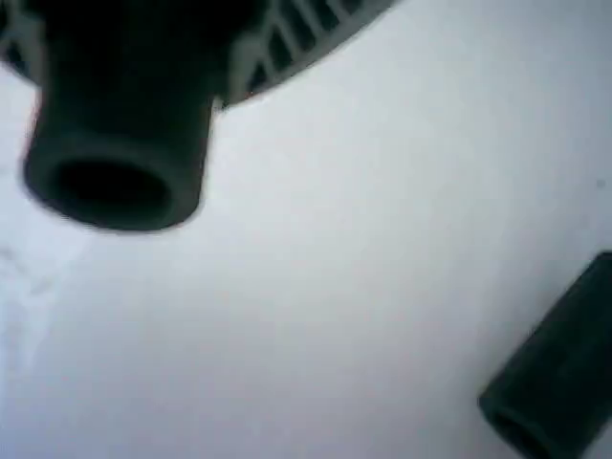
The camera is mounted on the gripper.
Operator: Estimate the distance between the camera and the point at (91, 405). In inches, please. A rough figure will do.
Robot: 8 inches
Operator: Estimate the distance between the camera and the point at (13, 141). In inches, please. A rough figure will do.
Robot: 7 inches
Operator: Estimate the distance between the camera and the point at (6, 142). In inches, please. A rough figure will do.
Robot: 7 inches
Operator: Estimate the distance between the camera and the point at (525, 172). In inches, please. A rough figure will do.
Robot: 8 inches
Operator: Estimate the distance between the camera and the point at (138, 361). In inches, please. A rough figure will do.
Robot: 8 inches
